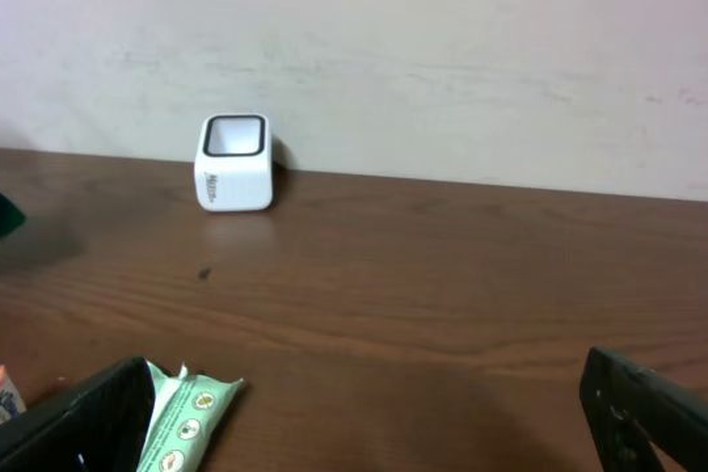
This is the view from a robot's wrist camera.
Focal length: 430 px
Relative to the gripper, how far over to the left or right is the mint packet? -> 10.0 centimetres left.
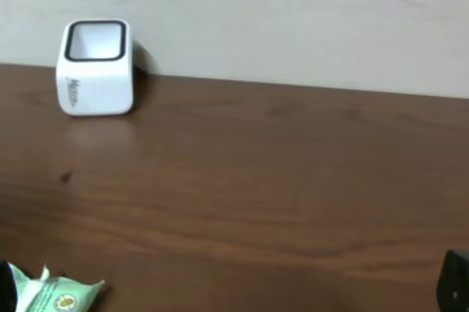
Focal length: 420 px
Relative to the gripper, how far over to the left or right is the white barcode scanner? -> 14.6 centimetres left.
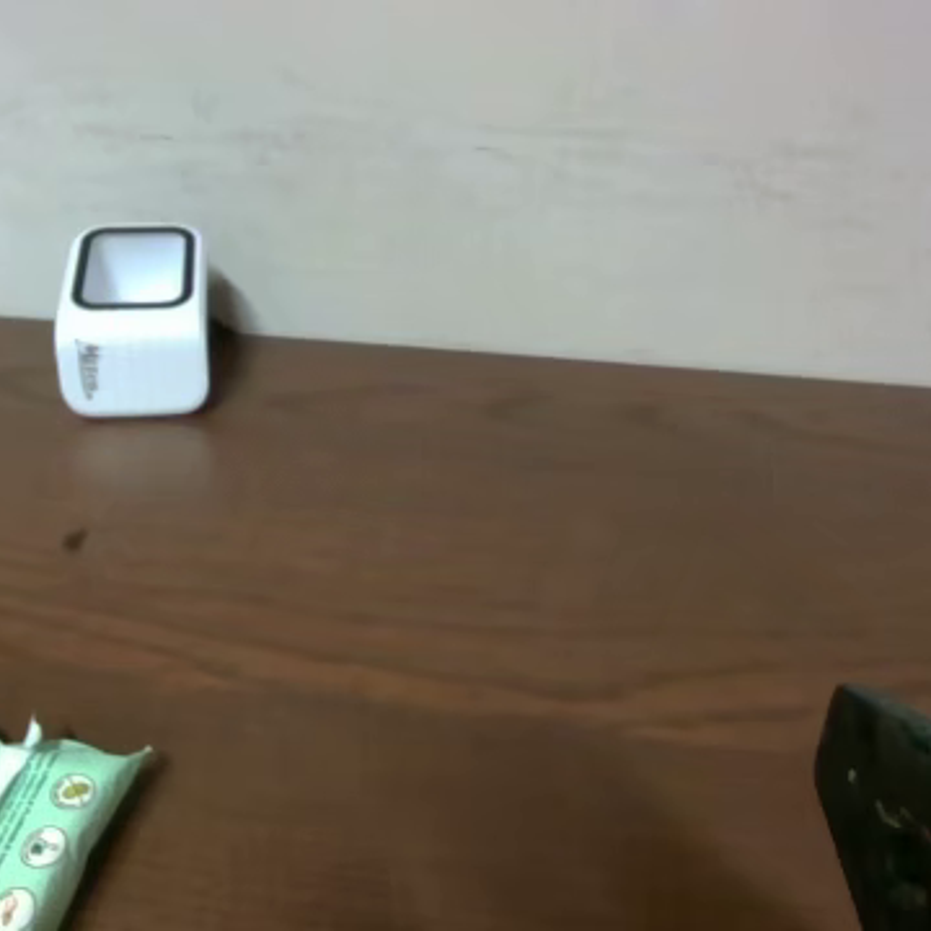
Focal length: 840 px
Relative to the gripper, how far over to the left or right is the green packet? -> 9.9 centimetres left.
